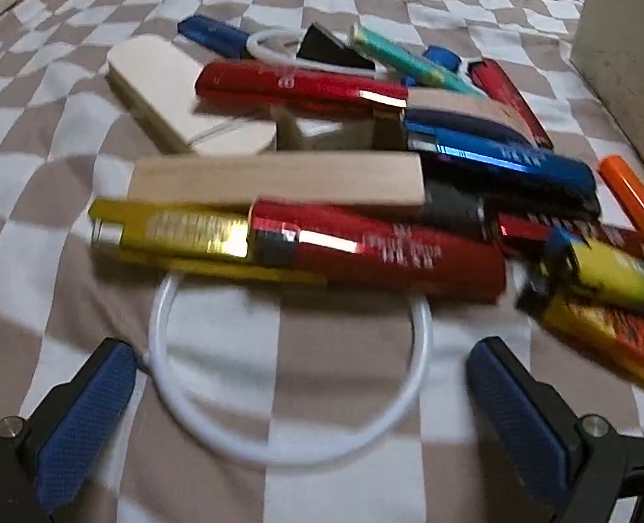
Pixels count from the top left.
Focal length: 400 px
Is the point at (348, 496) more distant from the camera than 0.2 meters? Write 1 for yes and 0 for no.
0
Hey, which is nearer the camera, the point at (218, 520) or the point at (490, 289)?
The point at (218, 520).
How far from the camera would you say the point at (223, 393) is?
0.099 meters.
Camera distance of the point at (488, 515)?
0.082 meters.
please estimate depth for the point at (613, 255)
0.107 meters.
How far away does the point at (577, 307) sit from the point where this was shot?
0.107 meters.
Report the point-to-point distance between the point at (218, 520) and the point at (488, 515).
0.069 meters.
how far between the point at (613, 255) and the point at (577, 307)
0.023 meters.
